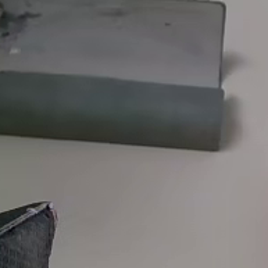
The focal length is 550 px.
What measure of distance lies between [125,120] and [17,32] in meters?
0.12

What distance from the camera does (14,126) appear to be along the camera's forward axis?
0.30 meters

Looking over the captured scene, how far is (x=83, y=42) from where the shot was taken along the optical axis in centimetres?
36.3

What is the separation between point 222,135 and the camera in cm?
31.1

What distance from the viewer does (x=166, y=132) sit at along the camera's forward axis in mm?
293

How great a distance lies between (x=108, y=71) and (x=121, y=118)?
80mm

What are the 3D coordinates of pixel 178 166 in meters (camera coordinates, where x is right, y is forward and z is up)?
(0.024, 0.287, -0.017)

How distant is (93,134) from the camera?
29.9 cm

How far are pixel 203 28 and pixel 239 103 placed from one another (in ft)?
0.17

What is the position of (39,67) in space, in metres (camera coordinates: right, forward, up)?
(-0.060, 0.368, 0.042)

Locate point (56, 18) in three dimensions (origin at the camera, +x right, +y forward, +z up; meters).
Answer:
(-0.048, 0.360, 0.072)

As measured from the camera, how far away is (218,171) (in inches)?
11.09

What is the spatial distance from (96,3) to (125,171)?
124mm

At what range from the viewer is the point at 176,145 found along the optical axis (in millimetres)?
296

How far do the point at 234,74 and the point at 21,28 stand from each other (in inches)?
5.60

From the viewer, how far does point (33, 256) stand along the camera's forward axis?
0.09m

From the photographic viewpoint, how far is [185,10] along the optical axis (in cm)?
34.5
